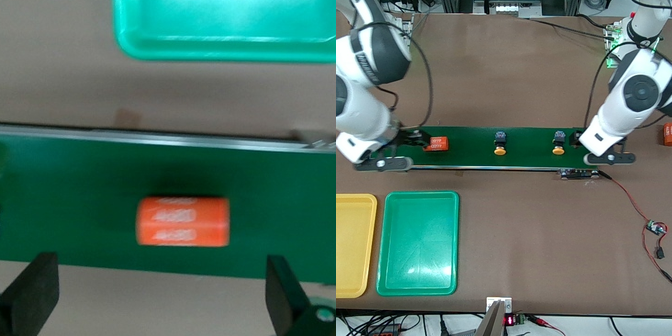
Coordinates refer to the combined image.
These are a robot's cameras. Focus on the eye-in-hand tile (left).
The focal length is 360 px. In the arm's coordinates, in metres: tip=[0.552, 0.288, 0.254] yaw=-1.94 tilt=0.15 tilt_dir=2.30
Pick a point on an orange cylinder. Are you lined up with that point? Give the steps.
Orange cylinder: at (182, 222)
Spot straight below the gripper: (189, 148)
Gap right in the picture ≈ -0.004 m
Gap up in the picture ≈ -0.052 m
Picture right, in the arm's axes = (cos(yaw), sin(yaw)) = (cos(-1.94), sin(-1.94)) = (-0.361, -0.933)
Picture up, in the arm's axes = (-sin(yaw), cos(yaw)) = (0.933, -0.361)
Move = gap right × picture right + gap up × picture up = -0.004 × (-0.361, -0.933) + (-0.052) × (0.933, -0.361) = (-0.047, 0.023) m
New position = tip + move = (0.552, 0.288) + (-0.047, 0.023) = (0.505, 0.311) m
Distance to move = √((-0.047)² + 0.023²) = 0.052 m
Lined up (within 0.02 m)? 0.052 ≥ 0.02, so no
